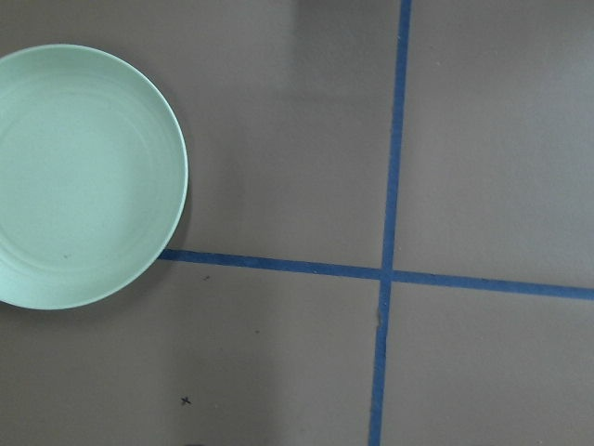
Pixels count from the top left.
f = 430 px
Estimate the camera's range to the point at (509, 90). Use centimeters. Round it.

41 centimeters

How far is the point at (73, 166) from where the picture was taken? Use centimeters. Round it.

39 centimeters

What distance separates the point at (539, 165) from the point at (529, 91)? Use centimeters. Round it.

7 centimeters

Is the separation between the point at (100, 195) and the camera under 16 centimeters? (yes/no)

No

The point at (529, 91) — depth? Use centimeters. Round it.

41 centimeters

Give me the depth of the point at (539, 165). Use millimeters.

399 millimeters

